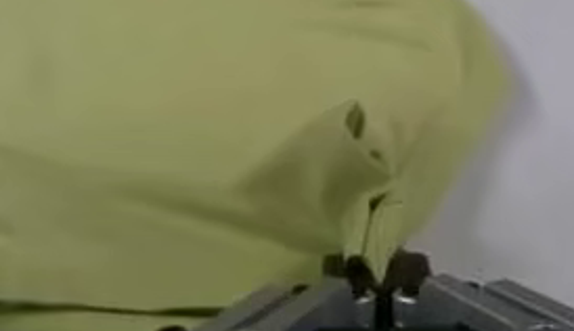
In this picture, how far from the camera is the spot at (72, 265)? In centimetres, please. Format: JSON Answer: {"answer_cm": 27.5}
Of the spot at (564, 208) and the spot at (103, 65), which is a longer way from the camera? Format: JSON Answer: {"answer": "spot at (103, 65)"}
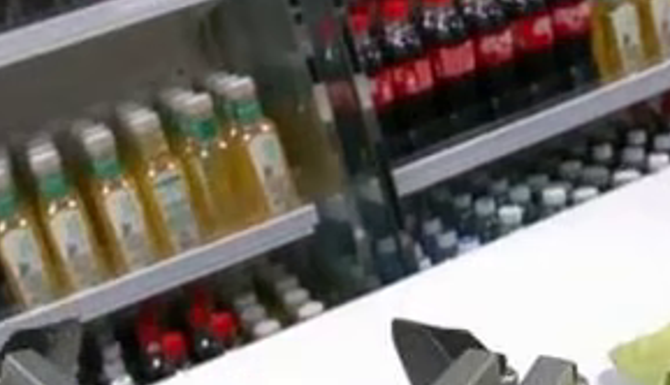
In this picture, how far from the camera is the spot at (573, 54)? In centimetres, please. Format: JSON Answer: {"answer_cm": 127.4}
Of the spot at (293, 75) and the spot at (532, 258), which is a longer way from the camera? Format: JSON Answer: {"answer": "spot at (293, 75)"}
